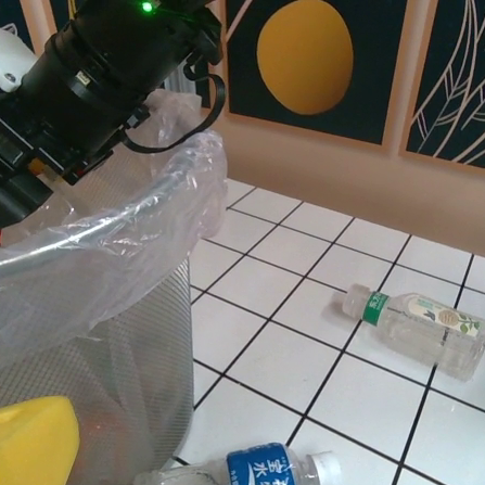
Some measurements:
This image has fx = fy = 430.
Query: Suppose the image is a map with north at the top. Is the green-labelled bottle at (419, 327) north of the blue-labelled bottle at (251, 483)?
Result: yes
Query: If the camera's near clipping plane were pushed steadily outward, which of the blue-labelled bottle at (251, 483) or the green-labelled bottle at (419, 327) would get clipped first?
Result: the blue-labelled bottle
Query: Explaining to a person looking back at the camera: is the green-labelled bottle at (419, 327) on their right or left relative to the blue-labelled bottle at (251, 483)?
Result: left
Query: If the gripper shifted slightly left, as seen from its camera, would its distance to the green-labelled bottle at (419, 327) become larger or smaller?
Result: larger
